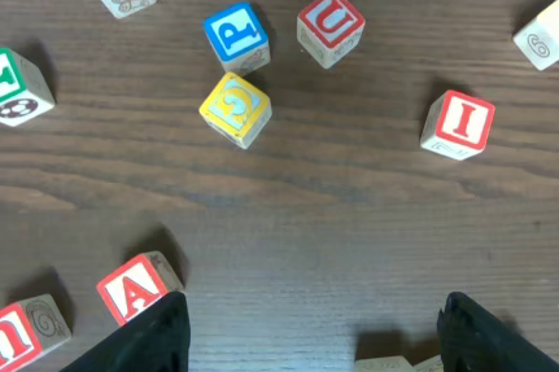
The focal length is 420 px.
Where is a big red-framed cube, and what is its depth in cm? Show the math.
Position in the image: (459, 117)
Edge pixels: (448, 155), (468, 96)
Apparent span = sqrt((468 - 448)^2 + (155 - 96)^2) = 62 px
Physical span: about 3.7 cm
Distance = focal length * physical span / apparent span = 420 * 3.7 / 62 = 25.1 cm
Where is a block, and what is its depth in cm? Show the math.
Position in the image: (25, 331)
Edge pixels: (3, 310), (31, 362)
Apparent span = sqrt((31 - 3)^2 + (362 - 310)^2) = 59 px
Physical span: about 3.1 cm
Distance = focal length * physical span / apparent span = 420 * 3.1 / 59 = 22.1 cm
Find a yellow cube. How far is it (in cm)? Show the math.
Position in the image: (235, 109)
Edge pixels: (221, 132), (254, 87)
Apparent span = sqrt((254 - 221)^2 + (132 - 87)^2) = 56 px
Physical span: about 3.2 cm
Distance = focal length * physical span / apparent span = 420 * 3.2 / 56 = 24.0 cm
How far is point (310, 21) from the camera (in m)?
0.249
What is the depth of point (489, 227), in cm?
26.6
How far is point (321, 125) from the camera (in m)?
0.271
